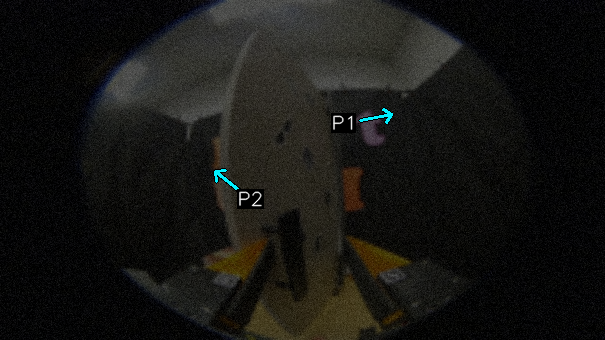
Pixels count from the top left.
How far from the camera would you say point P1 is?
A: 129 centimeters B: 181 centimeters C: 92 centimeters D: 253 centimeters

C

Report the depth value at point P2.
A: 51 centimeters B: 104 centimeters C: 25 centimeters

B

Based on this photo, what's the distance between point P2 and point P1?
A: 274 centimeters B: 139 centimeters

B

